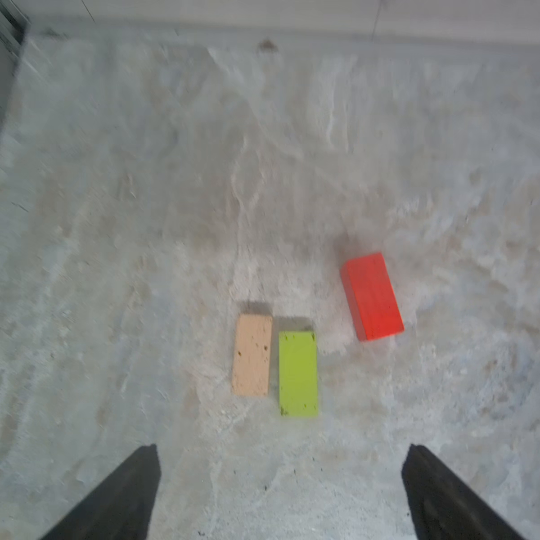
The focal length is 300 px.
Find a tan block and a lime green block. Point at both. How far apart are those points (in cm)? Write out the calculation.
Tan block: at (251, 368), depth ≈ 24.0 cm
Lime green block: at (299, 377), depth ≈ 23.7 cm
Difference across the image ≈ 3.9 cm
Depth difference = 24.0 - 23.7 = 0.3 cm
Distance = √(difference across the image² + depth difference²) = √(3.9² + 0.3²) = 3.9 cm
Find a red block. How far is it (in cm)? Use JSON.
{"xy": [368, 287], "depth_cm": 23.1}
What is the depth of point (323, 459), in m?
0.241
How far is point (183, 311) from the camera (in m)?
0.264
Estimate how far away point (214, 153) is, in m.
0.287
